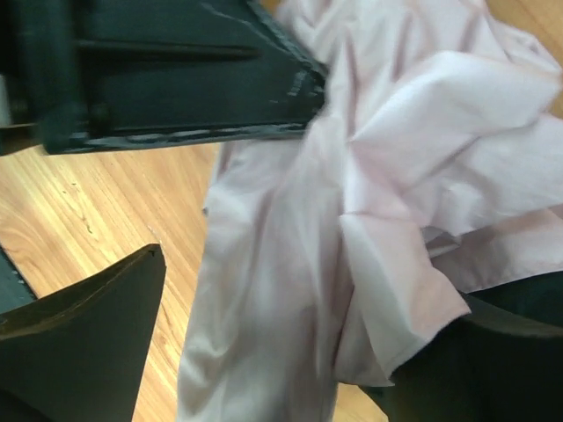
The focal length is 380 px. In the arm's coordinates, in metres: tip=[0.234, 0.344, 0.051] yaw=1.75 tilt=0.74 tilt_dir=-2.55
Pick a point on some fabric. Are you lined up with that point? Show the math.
Fabric: at (424, 201)
Going straight down, the gripper lands at: (245, 254)
Error right in the image ~ 0.063 m
Error up in the image ~ 0.027 m
Image right, in the arm's axes = (cos(yaw), sin(yaw)) = (cos(1.75), sin(1.75)) = (-0.178, 0.984)
Image up, in the arm's axes = (-sin(yaw), cos(yaw)) = (-0.984, -0.178)
Move = error right * image right + error up * image up = 0.063 * (-0.178, 0.984) + 0.027 * (-0.984, -0.178) = (-0.038, 0.057) m
New position = tip + move = (0.234, 0.344) + (-0.038, 0.057) = (0.196, 0.401) m
Distance to move = sqrt((-0.038)**2 + 0.057**2) = 0.069 m
Lined up (within 0.02 m)? 0.069 >= 0.02, so no
